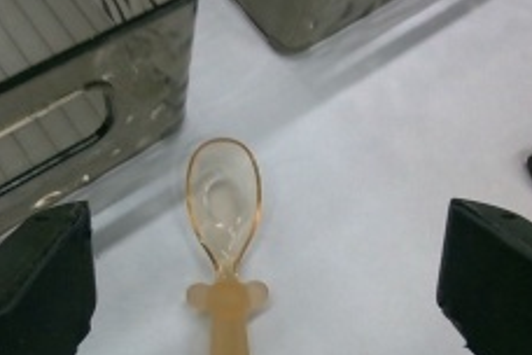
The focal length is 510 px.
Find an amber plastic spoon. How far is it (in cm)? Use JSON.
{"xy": [232, 302], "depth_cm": 17.0}
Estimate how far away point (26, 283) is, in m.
0.069
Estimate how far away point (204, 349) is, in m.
0.172
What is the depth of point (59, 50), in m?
0.205
